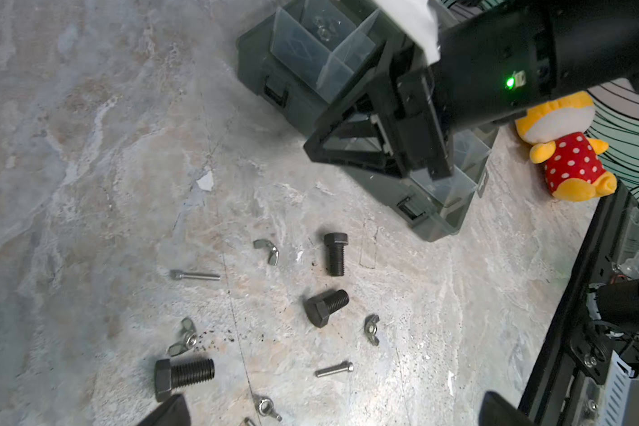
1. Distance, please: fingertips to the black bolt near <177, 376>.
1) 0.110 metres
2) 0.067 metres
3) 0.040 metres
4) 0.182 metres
4) 0.182 metres
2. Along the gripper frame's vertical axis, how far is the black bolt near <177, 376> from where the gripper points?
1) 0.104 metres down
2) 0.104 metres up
1) 0.104 metres down
